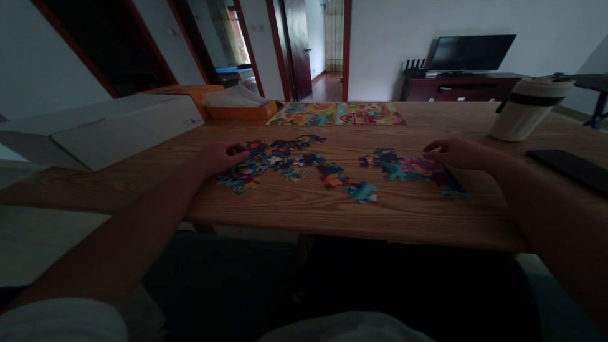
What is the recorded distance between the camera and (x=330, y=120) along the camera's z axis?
65.6 cm

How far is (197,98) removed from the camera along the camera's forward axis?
2.193 ft

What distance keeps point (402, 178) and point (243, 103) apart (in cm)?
58.0

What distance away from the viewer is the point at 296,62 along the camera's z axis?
2.666m

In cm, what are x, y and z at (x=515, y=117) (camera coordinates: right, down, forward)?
(50.6, -16.6, 40.8)

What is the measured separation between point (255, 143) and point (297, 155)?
143 millimetres

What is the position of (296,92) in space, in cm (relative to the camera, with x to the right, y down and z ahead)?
(-12.8, -165.9, 296.4)

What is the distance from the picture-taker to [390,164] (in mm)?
416

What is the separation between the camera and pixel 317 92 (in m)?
5.090

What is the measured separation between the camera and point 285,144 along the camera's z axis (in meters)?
0.528

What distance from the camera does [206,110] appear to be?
0.725m

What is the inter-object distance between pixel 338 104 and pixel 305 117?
0.747ft

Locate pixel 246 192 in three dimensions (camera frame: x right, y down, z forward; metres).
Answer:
(-0.105, 0.050, 0.389)

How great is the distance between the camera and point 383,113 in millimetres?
681

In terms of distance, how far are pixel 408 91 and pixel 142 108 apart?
2.652m

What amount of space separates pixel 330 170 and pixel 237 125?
43.6 centimetres

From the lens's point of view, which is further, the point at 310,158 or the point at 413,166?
the point at 310,158

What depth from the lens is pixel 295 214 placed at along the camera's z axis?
33.4 cm

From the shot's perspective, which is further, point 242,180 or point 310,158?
point 310,158

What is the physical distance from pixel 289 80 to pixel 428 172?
289.3 cm
